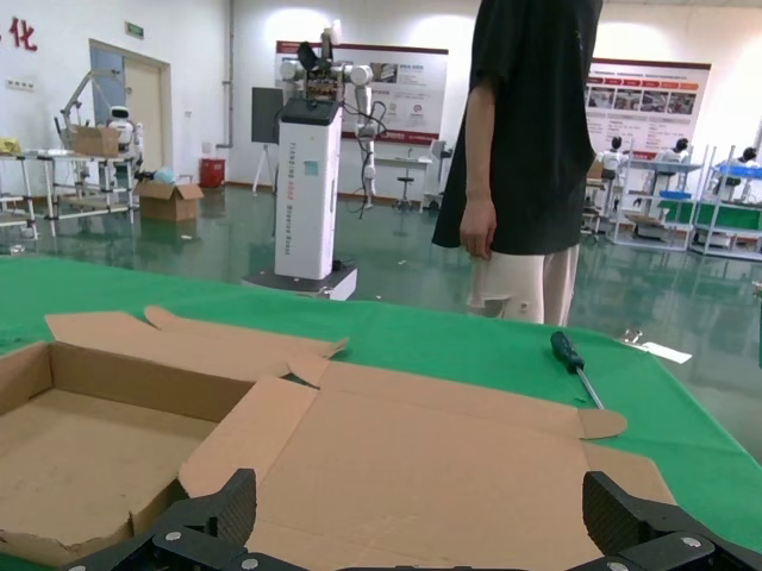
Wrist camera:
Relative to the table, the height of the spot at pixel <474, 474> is 2.1 inches.
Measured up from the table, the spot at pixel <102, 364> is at 1.6 inches.
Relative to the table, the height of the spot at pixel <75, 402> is 0.0 inches.
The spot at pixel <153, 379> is 1.3 inches above the table.
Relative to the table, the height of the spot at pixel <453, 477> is 2.1 inches.
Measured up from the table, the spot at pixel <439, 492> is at 2.1 inches.
